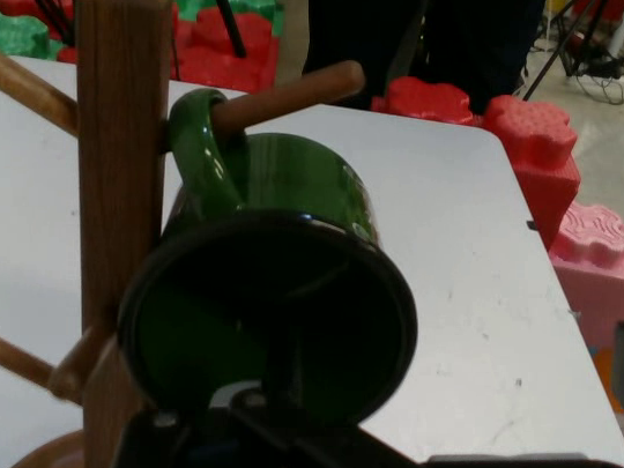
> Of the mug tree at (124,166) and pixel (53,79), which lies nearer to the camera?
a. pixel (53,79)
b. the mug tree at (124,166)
b
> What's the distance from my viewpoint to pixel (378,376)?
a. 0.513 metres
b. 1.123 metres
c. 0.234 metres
c
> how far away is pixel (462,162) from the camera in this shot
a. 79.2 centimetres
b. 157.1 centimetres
a
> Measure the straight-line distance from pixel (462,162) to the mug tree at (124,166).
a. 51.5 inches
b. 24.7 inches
b
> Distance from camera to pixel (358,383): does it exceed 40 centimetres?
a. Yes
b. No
b
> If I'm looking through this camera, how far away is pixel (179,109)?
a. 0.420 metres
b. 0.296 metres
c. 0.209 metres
c
